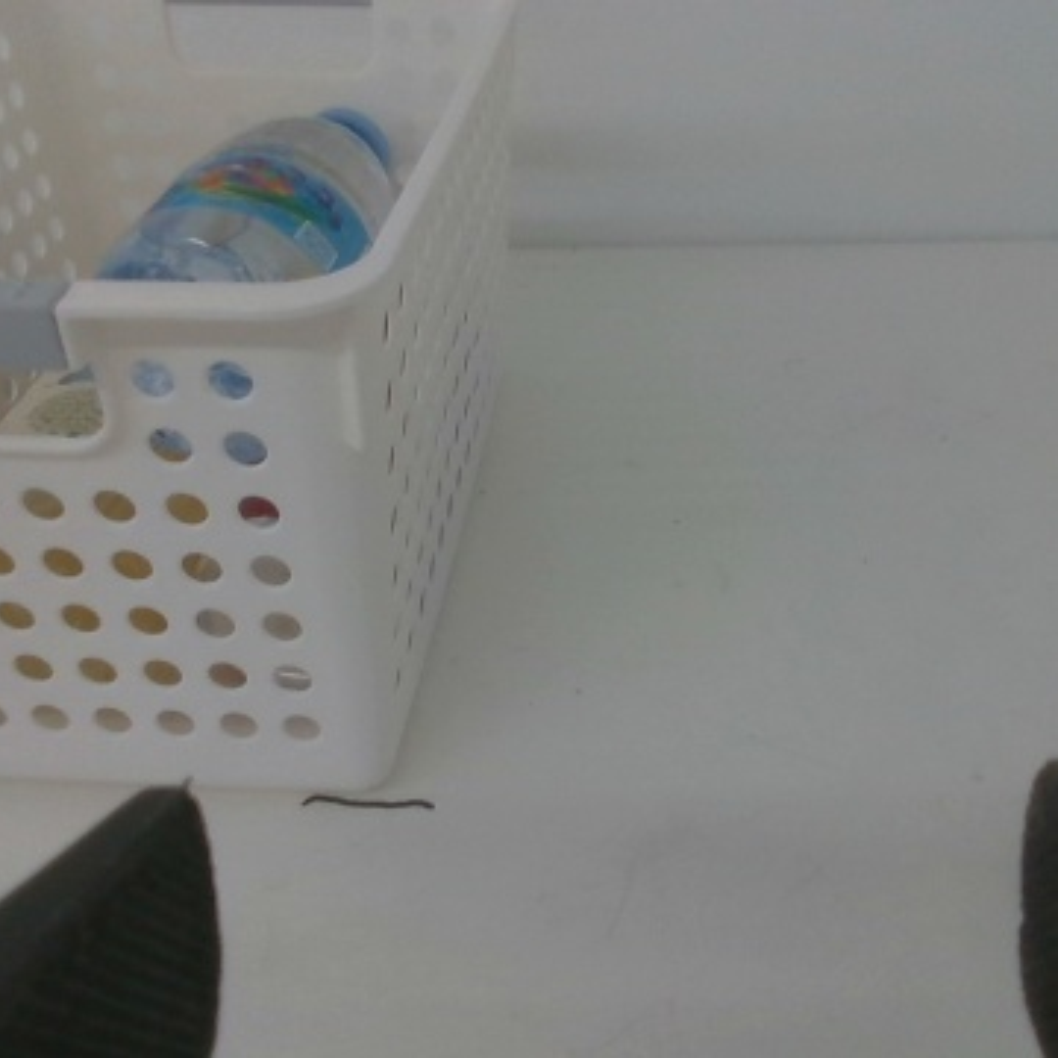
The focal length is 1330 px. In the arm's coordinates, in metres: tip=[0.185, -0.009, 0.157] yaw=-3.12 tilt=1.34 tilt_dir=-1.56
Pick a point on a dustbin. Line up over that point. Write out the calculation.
Dustbin: pixel (345, 474)
Where the gripper would land: below the image
Error right in the image ~ -0.048 m
Error up in the image ~ 0.142 m
Image right, in the arm's axes = (cos(yaw), sin(yaw)) = (cos(-3.12), sin(-3.12)) = (-1.000, -0.022)
Image up, in the arm's axes = (-sin(yaw), cos(yaw)) = (0.022, -1.000)
Move = error right * image right + error up * image up = -0.048 * (-1.000, -0.022) + 0.142 * (0.022, -1.000) = (0.051, -0.141) m
Target = tip + move = (0.185, -0.009) + (0.051, -0.141) = (0.236, -0.150) m
Length of the move = sqrt(0.051**2 + (-0.141)**2) = 0.150 m
Lined up to begin with (within 0.02 m)? 0.150 >= 0.02, so no
